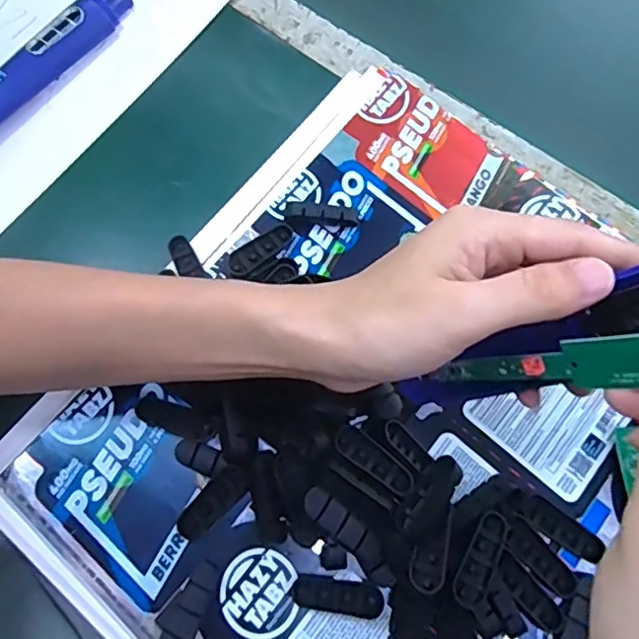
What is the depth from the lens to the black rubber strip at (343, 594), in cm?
32.2
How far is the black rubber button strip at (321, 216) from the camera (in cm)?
39.4
